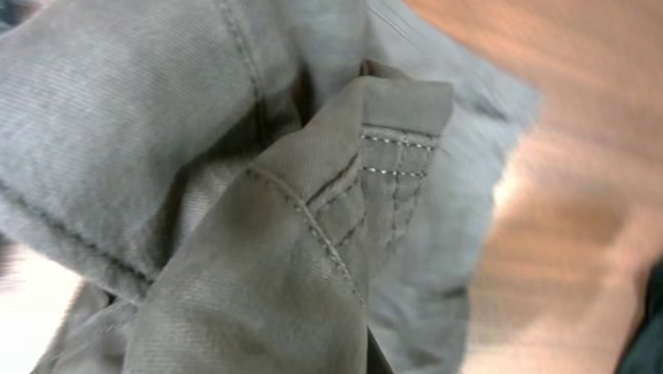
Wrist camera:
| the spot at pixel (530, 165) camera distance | 0.370m |
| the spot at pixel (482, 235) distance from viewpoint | 0.368m |
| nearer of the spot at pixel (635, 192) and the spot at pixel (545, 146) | the spot at pixel (545, 146) |
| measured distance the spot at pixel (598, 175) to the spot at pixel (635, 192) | 0.068m |
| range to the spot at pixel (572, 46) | 0.357m |
